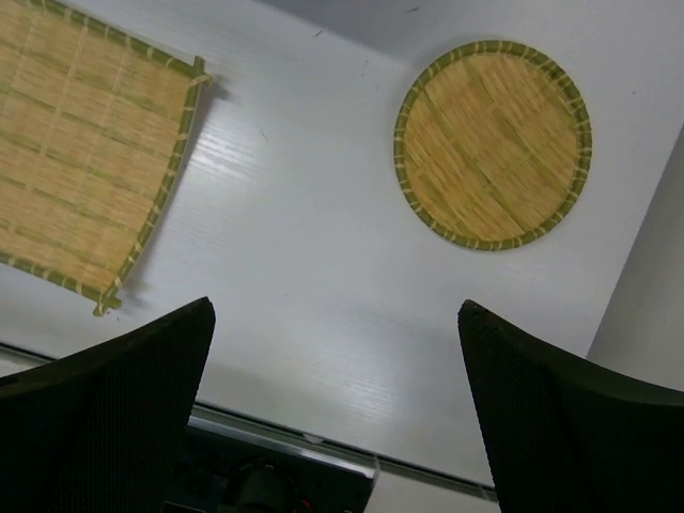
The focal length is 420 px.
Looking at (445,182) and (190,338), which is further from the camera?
(445,182)

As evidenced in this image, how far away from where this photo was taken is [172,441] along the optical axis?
116 mm

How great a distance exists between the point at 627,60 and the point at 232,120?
1.184ft

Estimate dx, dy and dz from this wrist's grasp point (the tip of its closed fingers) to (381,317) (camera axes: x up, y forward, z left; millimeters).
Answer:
(-40, 236, -33)

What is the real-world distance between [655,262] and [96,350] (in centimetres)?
46.2

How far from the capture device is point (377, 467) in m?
0.40

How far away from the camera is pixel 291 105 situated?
356 millimetres

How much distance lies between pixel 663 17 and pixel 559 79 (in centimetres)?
12.7

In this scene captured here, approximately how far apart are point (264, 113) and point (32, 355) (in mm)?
289

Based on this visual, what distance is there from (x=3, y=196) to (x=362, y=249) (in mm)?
299

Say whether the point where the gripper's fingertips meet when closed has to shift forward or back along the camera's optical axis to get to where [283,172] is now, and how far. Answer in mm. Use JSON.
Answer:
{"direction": "forward", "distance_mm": 213}

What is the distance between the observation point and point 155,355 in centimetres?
10.5

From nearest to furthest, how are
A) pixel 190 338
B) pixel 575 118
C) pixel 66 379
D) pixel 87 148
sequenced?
1. pixel 66 379
2. pixel 190 338
3. pixel 87 148
4. pixel 575 118

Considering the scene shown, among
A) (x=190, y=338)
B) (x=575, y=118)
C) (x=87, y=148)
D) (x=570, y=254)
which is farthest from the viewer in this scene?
(x=570, y=254)

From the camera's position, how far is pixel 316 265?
37.4 cm

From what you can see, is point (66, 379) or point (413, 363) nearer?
point (66, 379)

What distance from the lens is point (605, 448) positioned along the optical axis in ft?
0.21

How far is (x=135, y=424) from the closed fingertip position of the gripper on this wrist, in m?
0.07

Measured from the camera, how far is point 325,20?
351mm

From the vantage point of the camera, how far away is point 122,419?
0.09m

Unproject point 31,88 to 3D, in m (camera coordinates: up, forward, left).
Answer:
(0.132, 0.331, 0.256)

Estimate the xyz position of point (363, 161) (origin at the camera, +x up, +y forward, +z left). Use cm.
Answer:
(8.0, 36.8, -1.1)

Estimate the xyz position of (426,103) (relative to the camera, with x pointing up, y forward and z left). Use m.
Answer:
(0.127, 0.352, -0.064)

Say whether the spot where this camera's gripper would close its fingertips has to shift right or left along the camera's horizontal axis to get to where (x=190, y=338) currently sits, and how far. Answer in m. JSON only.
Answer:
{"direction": "left", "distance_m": 0.043}

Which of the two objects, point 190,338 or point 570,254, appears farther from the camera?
point 570,254

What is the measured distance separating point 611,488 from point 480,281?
0.34m

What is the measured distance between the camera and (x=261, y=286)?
0.37 m
